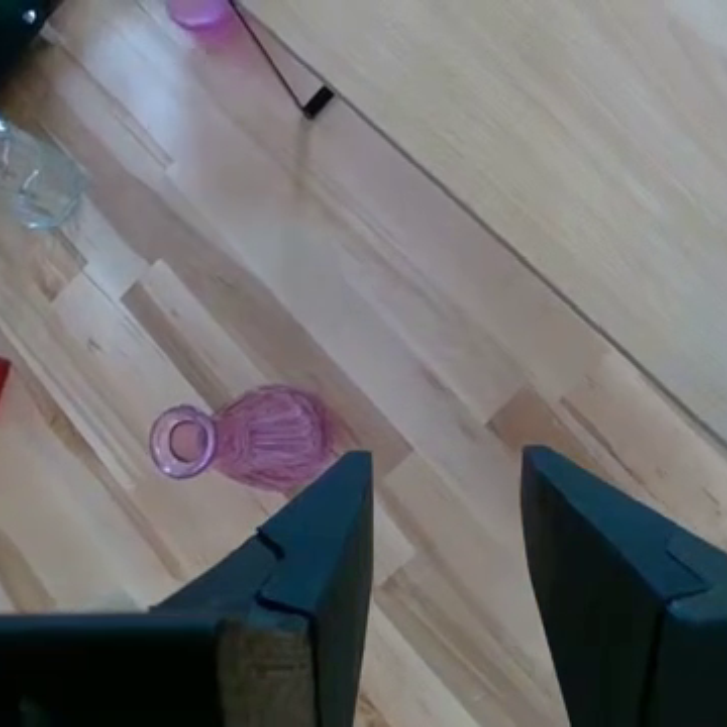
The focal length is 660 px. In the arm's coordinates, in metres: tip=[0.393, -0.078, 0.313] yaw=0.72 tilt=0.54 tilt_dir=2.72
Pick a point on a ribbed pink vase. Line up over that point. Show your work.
Ribbed pink vase: at (263, 441)
Spot straight below the gripper: (524, 455)
Offset right in the picture: about -0.137 m
Offset up in the picture: about 0.007 m
Picture right, in the arm's axes = (cos(yaw), sin(yaw)) = (cos(0.72), sin(0.72)) = (0.752, 0.659)
Picture up, in the arm's axes = (-sin(yaw), cos(yaw)) = (-0.659, 0.752)
Move = offset right * picture right + offset up * picture up = -0.137 * (0.752, 0.659) + 0.007 * (-0.659, 0.752) = (-0.108, -0.085) m
New position = tip + move = (0.393, -0.078) + (-0.108, -0.085) = (0.285, -0.163) m
Distance to move = sqrt((-0.108)^2 + (-0.085)^2) = 0.137 m
Lined up before the move (within 0.02 m)? 0.137 >= 0.02, so no
